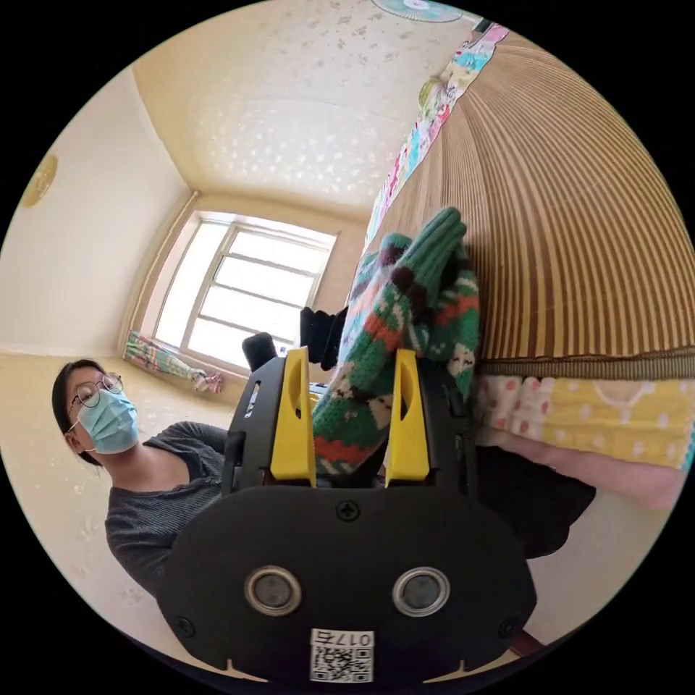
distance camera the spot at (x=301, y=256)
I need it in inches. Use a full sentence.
The range from the camera to the spot at (x=301, y=256) is 82.2 inches.
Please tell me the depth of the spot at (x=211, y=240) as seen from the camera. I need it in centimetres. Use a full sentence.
In this image, the depth of the spot at (x=211, y=240) is roughly 196.2 centimetres.
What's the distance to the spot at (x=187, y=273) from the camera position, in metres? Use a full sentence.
The estimated depth of the spot at (x=187, y=273) from the camera is 1.918 metres.
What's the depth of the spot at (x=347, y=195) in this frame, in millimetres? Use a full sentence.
The z-distance from the camera to the spot at (x=347, y=195) is 1584 millimetres.
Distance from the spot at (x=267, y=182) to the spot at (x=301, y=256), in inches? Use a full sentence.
As the crow flies, the spot at (x=301, y=256) to the spot at (x=267, y=182) is 36.3 inches.
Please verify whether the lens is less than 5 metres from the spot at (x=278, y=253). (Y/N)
Y
